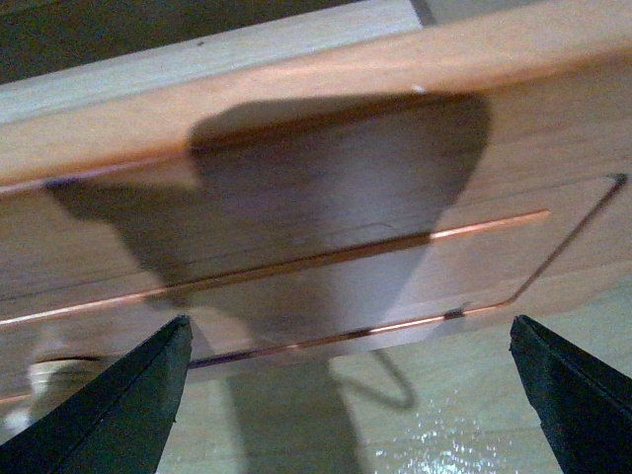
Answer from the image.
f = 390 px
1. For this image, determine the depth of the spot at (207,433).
426 millimetres.
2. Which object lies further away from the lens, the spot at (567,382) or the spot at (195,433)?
The spot at (195,433).
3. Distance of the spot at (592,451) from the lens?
76 millimetres.
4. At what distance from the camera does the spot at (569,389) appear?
80 millimetres.
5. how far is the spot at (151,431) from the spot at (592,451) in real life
89 millimetres.
